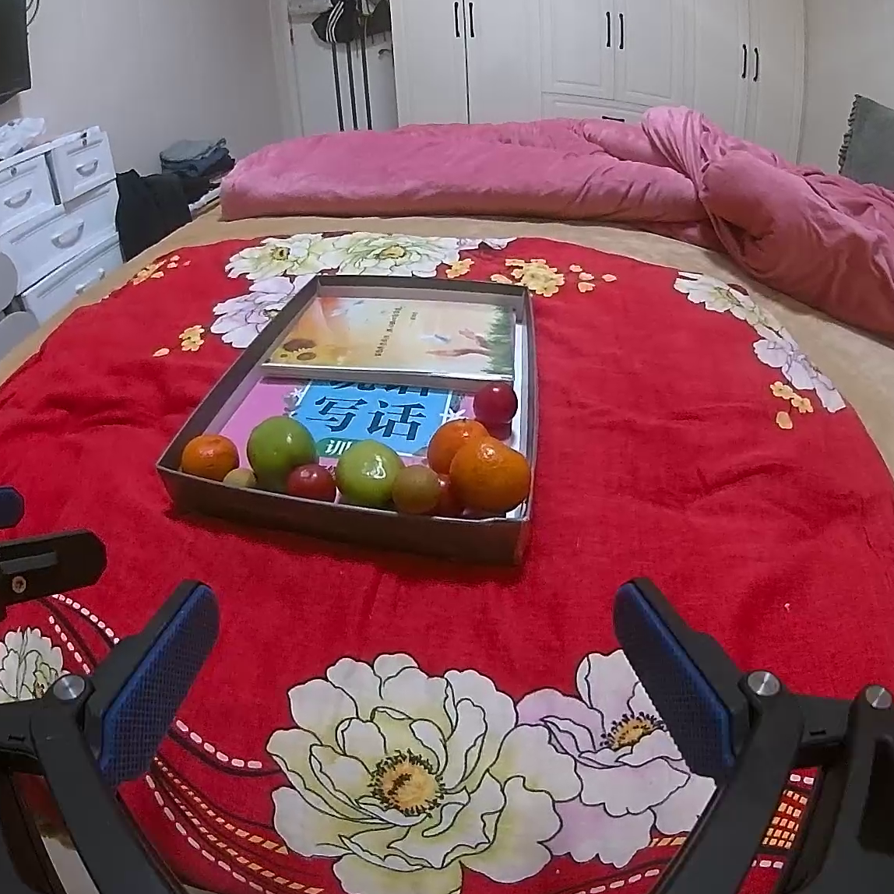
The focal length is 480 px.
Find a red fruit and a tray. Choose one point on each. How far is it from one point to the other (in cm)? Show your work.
Red fruit: at (309, 481), depth ~ 25.6 cm
Tray: at (478, 540), depth ~ 24.0 cm
Difference across the image ~ 9.5 cm
Depth difference = 25.6 - 24.0 = 1.6 cm
Straight-line distance = sqrt(difference across the image**2 + depth difference**2) = sqrt(9.5**2 + 1.6**2) = 9.6 cm
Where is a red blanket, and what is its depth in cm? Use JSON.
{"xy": [417, 734], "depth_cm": 18.1}
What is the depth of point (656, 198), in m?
0.674
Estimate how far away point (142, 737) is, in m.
0.065
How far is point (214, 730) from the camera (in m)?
0.182
